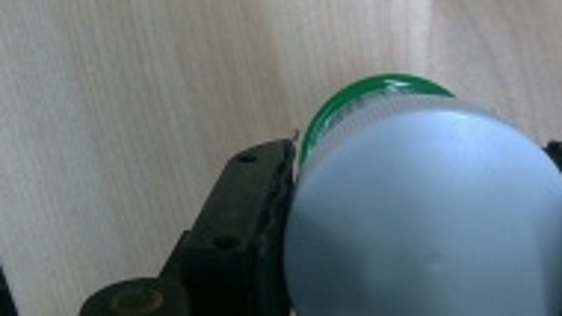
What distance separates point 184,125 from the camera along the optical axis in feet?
0.58

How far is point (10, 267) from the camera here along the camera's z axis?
0.19m

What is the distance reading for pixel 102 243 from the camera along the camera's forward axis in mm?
185

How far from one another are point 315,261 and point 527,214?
1.11 inches

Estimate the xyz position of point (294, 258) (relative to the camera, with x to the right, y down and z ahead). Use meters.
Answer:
(0.002, 0.013, 0.083)

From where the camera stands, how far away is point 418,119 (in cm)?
7.9

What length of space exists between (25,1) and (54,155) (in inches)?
1.59

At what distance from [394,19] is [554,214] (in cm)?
9.7

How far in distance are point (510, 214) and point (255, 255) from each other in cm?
3.3

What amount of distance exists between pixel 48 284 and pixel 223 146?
0.207ft

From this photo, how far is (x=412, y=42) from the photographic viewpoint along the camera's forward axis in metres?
0.17

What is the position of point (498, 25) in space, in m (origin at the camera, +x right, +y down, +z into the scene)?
(0.058, -0.035, 0.164)

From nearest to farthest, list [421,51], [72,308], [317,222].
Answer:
1. [317,222]
2. [421,51]
3. [72,308]

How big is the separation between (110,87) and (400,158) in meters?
0.12

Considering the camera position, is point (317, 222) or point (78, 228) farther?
point (78, 228)

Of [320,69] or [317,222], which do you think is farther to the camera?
[320,69]

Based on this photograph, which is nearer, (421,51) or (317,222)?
(317,222)

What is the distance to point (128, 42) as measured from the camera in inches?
6.83

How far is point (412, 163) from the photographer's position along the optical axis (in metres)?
0.08

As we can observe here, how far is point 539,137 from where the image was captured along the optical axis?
0.17 metres

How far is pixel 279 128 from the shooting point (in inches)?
6.88

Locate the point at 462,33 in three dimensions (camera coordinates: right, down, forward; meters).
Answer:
(0.048, -0.033, 0.166)

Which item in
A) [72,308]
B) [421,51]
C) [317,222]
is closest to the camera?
[317,222]
